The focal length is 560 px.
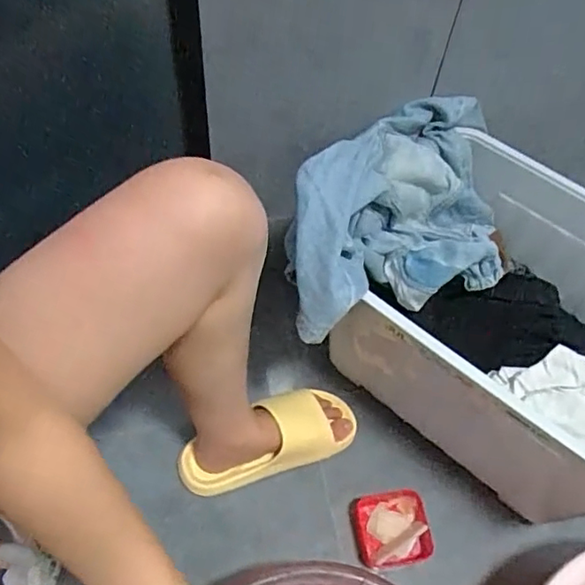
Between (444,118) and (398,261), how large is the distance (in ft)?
0.66

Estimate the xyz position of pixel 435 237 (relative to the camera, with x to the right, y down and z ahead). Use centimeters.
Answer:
(17.6, -6.8, 69.0)

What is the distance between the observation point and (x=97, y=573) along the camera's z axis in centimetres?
41.7

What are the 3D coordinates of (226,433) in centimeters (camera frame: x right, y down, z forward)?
(-7.8, 16.7, 66.2)

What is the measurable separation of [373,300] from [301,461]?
0.29 meters

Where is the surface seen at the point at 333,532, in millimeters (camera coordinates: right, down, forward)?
(55, 320, 747)

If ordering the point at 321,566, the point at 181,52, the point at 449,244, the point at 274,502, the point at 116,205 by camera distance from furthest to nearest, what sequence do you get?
the point at 274,502
the point at 449,244
the point at 321,566
the point at 181,52
the point at 116,205

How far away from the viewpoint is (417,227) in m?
0.69

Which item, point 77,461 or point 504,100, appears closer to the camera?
point 77,461

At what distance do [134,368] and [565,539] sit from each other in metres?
0.61

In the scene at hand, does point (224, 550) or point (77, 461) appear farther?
point (224, 550)

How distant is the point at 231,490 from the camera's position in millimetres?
763

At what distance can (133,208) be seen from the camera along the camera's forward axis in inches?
16.12

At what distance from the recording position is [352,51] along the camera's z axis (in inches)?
31.41

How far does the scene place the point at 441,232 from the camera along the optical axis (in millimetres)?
695

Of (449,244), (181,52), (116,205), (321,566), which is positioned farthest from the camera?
(449,244)

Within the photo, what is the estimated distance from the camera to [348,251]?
1.957 ft

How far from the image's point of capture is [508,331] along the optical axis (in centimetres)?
70.1

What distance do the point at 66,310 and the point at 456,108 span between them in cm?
52.5

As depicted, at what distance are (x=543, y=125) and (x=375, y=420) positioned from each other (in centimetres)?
52.6

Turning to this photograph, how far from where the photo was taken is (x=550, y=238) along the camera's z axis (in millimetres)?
748

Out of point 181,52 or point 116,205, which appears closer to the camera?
point 116,205

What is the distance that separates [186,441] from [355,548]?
265 mm
